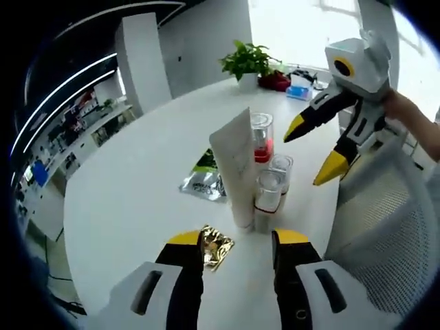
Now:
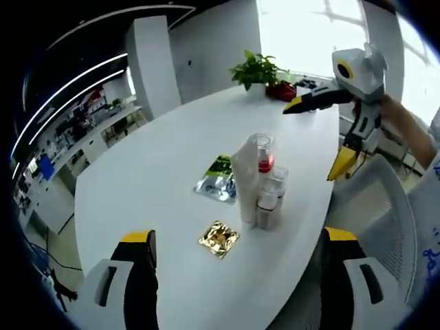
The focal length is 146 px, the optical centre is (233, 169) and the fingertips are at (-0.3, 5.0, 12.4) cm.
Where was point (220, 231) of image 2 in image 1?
[210, 238]
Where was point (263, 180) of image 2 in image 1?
[261, 172]
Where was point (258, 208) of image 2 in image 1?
[255, 210]
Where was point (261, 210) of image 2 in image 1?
[260, 212]
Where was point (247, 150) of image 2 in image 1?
[236, 130]
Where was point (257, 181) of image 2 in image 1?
[253, 173]
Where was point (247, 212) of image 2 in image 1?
[242, 214]
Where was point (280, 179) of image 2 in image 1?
[283, 169]
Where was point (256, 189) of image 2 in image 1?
[251, 184]
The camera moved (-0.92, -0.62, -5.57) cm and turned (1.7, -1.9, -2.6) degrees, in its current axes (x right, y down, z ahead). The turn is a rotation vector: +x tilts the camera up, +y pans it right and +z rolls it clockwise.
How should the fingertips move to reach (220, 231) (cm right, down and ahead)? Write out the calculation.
Same point in image 1: (210, 238)
Lens distortion: too large to triangulate
Depth ≈ 28.0 cm
Right of the camera ≈ -2.7 cm
Down from the camera ≈ 12.8 cm
From the fingertips = (right, down, depth) - fingertips = (-2.7, 12.8, 28.0) - (-0.3, 5.0, 12.4) = (-2.4, 7.8, 15.6) cm
Between the fingers? no
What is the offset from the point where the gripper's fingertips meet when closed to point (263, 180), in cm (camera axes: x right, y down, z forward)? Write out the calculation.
Same point in image 1: (261, 172)
Lens distortion: small
Corrected for the turn = (261, 172) rotated by (-1.7, 1.9, 2.6) degrees = (266, 178)
Parallax in x = 266 - 263 = 3 px, too small to triangulate
Depth ≈ 21.1 cm
Right of the camera = (x - centre x) × depth / focal length = (263 - 233) × 21.1 / 146 = 4.3 cm
Down from the camera = (y - centre y) × depth / focal length = (180 - 169) × 21.1 / 146 = 1.6 cm
From the fingertips = (right, down, depth) - fingertips = (4.3, 1.6, 21.1) - (-0.3, 5.0, 12.4) = (4.6, -3.4, 8.7) cm
Between the fingers? no
